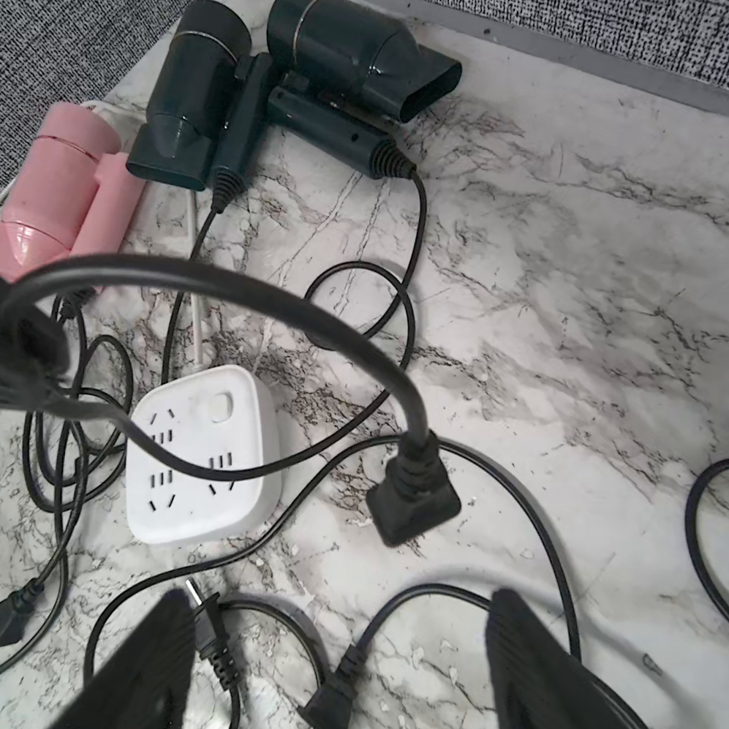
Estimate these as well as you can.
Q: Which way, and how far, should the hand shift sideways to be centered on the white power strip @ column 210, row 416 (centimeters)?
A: left: 8.7 centimeters
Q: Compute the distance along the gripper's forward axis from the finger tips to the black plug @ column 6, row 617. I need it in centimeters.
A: about 15.1 centimeters
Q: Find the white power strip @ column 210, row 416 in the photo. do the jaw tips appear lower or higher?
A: lower
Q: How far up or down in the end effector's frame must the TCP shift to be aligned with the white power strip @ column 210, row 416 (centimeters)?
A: down: 9.3 centimeters
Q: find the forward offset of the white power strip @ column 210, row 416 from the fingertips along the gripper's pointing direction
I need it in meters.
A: about 0.202 meters
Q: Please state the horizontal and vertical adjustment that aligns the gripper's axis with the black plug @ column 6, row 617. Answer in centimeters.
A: left: 22.4 centimeters and down: 20.9 centimeters
